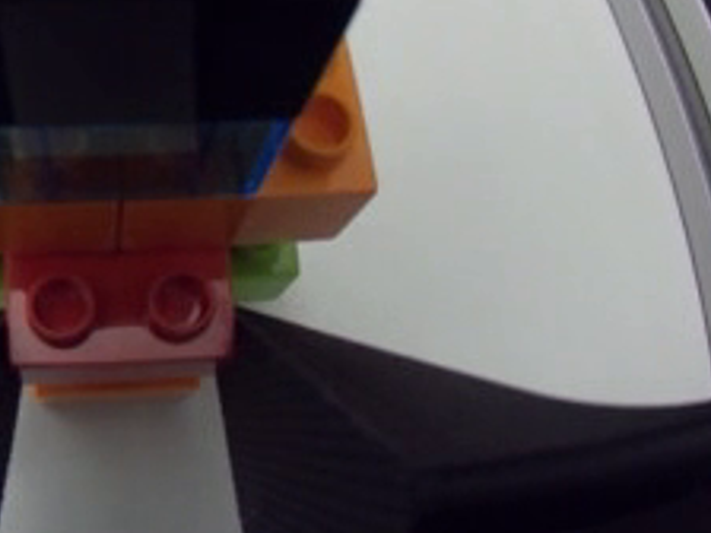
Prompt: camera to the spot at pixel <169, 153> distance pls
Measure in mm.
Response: 67

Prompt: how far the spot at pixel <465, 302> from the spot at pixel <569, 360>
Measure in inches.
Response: 1.4

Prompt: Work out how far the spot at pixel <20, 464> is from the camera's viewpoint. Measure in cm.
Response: 13.4

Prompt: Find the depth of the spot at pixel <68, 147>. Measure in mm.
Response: 62

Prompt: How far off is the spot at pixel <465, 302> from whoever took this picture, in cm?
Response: 17.9

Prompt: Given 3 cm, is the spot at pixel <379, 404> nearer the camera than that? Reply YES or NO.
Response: NO

